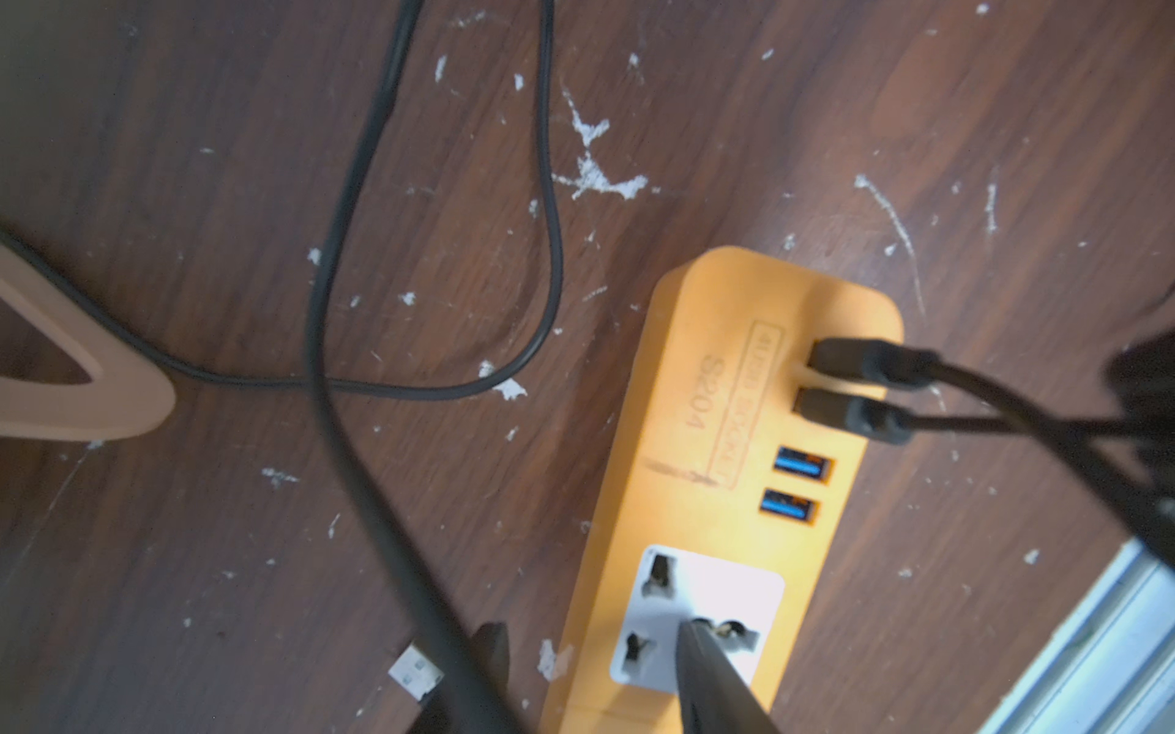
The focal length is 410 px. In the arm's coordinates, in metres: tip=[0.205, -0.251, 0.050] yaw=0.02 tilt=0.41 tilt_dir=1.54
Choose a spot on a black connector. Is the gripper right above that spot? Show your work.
Black connector: pixel (854, 414)
Where the gripper would land: (587, 617)
Gap right in the image ≈ 0.050 m
Gap up in the image ≈ 0.046 m
Image right, in the arm's axes = (cos(yaw), sin(yaw)) = (cos(0.02), sin(0.02)) = (1.000, 0.020)
Image up, in the arm's axes = (-sin(yaw), cos(yaw)) = (-0.020, 1.000)
Move = gap right × image right + gap up × image up = 0.050 × (1.000, 0.020) + 0.046 × (-0.020, 1.000) = (0.049, 0.047) m
Target = tip + move = (0.205, -0.251) + (0.049, 0.047) = (0.254, -0.204) m
Length of the move = √(0.049² + 0.047²) = 0.068 m
Lined up (within 0.02 m)? 0.068 ≥ 0.02, so no
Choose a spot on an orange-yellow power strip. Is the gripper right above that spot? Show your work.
Orange-yellow power strip: pixel (728, 480)
Where the gripper would land: (587, 617)
Gap right in the image ≈ 0.032 m
Gap up in the image ≈ 0.031 m
Image right, in the arm's axes = (cos(yaw), sin(yaw)) = (cos(0.02), sin(0.02)) = (1.000, 0.020)
Image up, in the arm's axes = (-sin(yaw), cos(yaw)) = (-0.020, 1.000)
Move = gap right × image right + gap up × image up = 0.032 × (1.000, 0.020) + 0.031 × (-0.020, 1.000) = (0.031, 0.032) m
Target = tip + move = (0.205, -0.251) + (0.031, 0.032) = (0.236, -0.219) m
Length of the move = √(0.031² + 0.032²) = 0.045 m
Lined up (within 0.02 m)? 0.045 ≥ 0.02, so no
